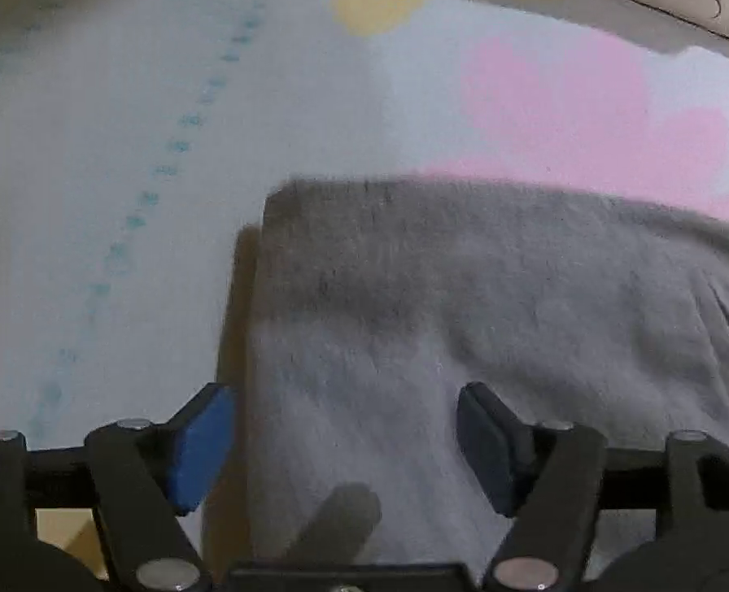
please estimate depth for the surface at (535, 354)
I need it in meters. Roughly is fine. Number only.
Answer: 0.18
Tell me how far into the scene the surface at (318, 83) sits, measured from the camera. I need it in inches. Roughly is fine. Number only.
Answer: 10
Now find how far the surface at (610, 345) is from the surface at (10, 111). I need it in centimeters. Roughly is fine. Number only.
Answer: 26
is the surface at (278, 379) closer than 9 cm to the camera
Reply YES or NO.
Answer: NO
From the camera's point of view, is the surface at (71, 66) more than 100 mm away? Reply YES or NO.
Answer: YES
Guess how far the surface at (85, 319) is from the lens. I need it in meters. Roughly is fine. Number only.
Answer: 0.18
